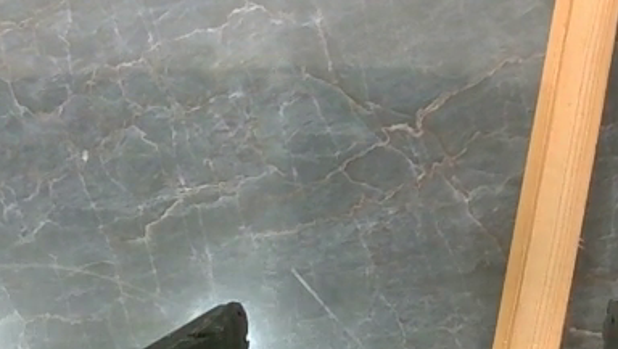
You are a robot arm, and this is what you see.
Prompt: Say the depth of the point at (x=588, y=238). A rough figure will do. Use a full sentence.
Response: Seen from the camera, the point at (x=588, y=238) lies at a depth of 22 cm.

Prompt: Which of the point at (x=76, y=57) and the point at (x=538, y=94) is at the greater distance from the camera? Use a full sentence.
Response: Comparing the point at (x=538, y=94) and the point at (x=76, y=57), the more distant object is the point at (x=76, y=57).

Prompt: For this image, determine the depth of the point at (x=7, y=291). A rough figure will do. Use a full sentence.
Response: From the look of it, the point at (x=7, y=291) is 28 cm from the camera.

